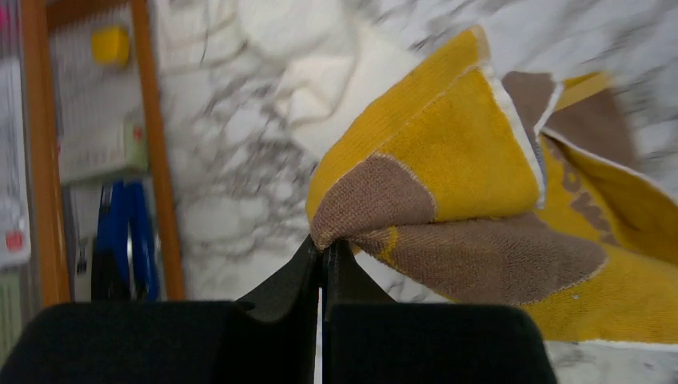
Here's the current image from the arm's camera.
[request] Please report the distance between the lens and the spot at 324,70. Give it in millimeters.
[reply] about 385 mm
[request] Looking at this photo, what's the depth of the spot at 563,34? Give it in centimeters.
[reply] about 36.2 cm
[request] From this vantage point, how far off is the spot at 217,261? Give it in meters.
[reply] about 0.414 m
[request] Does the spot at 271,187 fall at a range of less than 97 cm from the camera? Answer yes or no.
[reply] yes
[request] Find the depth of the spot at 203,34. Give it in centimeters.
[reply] about 44.1 cm
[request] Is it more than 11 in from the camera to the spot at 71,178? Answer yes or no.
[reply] yes
